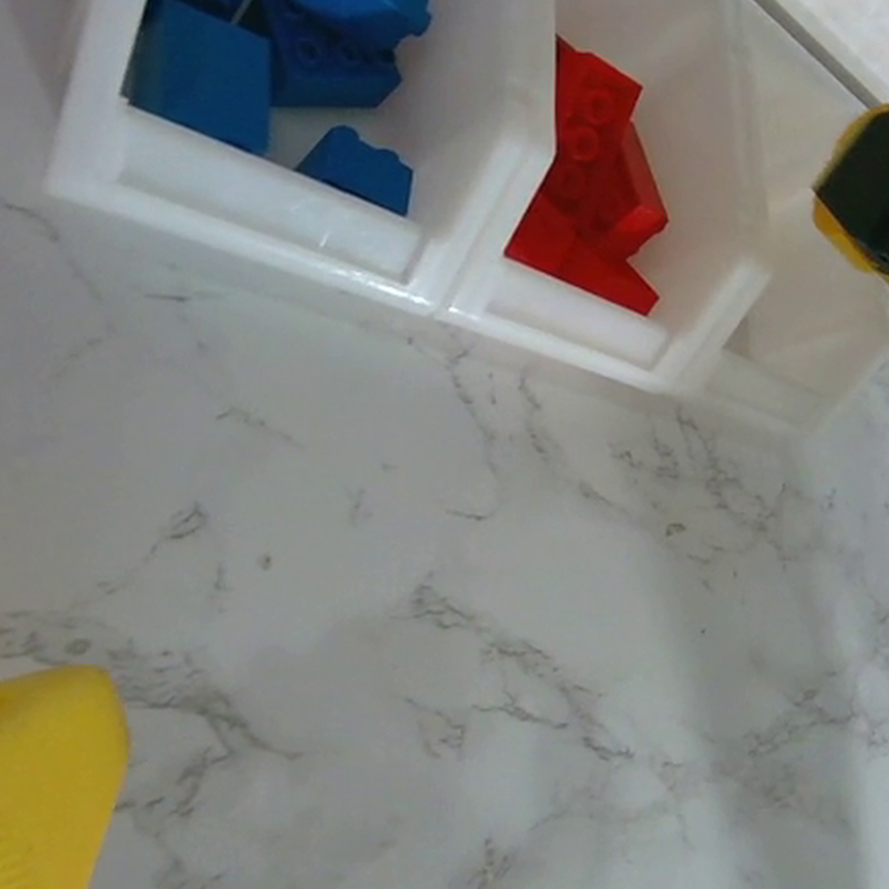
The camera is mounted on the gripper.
Asked to hand over the left-hand one of the two as seen in the picture, which would you give, the blue lego at <345, 160> or the blue brick at <203, 68>?
=> the blue brick
From the camera's view, does putting your hand on the right side of the blue brick at <203, 68> and pushing move the blue brick at <203, 68> toward the blue lego at <345, 160>?
=> no
